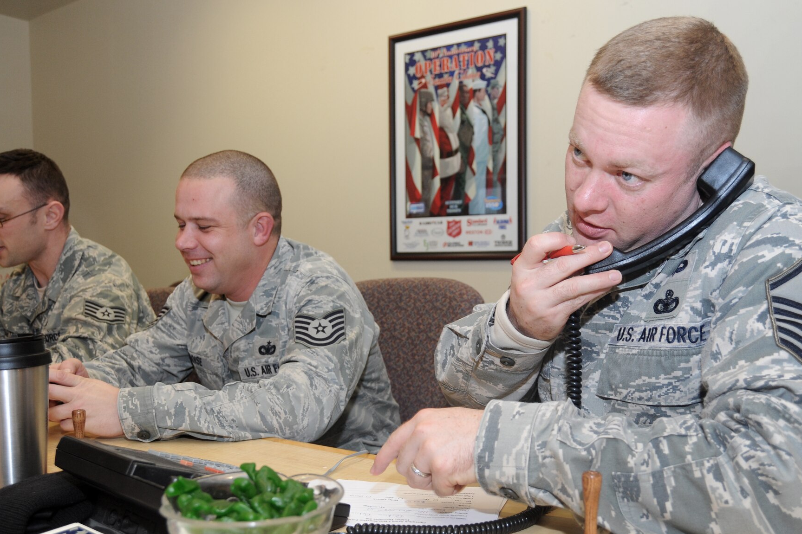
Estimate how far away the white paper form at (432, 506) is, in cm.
99.4
